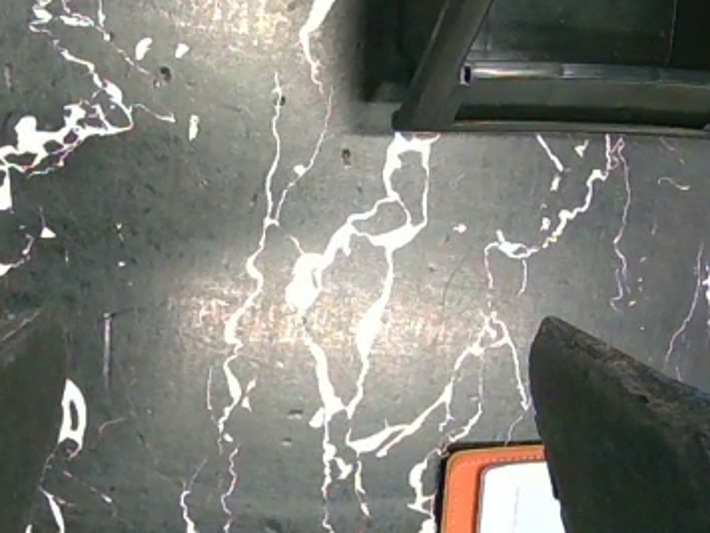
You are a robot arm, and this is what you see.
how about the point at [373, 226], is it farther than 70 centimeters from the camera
nope
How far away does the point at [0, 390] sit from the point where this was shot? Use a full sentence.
The photo places the point at [0, 390] at a depth of 11.5 centimeters.
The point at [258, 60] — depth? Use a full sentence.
The point at [258, 60] lies at roughly 24.5 centimeters from the camera.
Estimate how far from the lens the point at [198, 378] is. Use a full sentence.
The estimated depth of the point at [198, 378] from the camera is 26.2 centimeters.
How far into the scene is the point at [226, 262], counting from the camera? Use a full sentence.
In camera coordinates, the point at [226, 262] has a depth of 25.6 centimeters.
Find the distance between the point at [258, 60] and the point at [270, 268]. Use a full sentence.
Measured in 3D, the distance from the point at [258, 60] to the point at [270, 268] is 6.8 centimeters.
